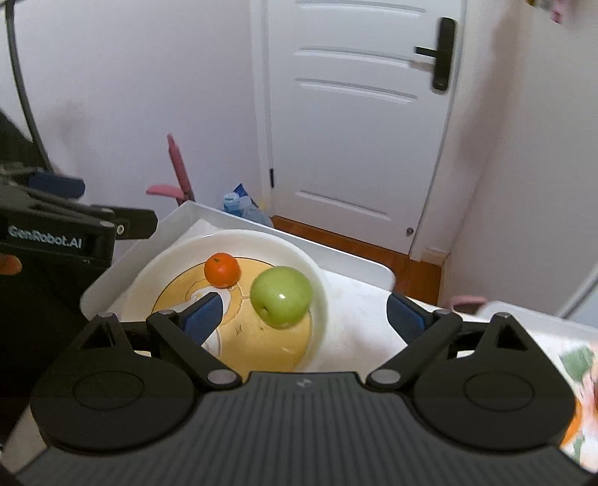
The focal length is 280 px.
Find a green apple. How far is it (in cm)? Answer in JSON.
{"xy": [281, 292], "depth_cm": 22.4}
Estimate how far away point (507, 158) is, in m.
0.650
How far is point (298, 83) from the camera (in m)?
1.034
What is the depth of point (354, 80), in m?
0.934
